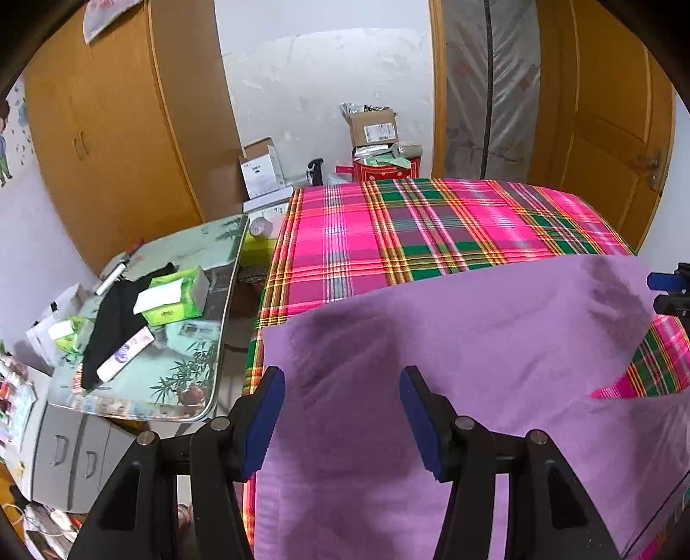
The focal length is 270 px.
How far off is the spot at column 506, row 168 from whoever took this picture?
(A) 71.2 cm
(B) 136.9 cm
B
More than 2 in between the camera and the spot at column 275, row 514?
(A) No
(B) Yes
B
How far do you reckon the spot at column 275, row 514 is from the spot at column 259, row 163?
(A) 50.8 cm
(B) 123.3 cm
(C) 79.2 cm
B
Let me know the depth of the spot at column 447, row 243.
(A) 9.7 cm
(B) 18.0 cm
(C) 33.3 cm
C
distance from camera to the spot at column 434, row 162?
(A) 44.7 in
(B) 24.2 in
A
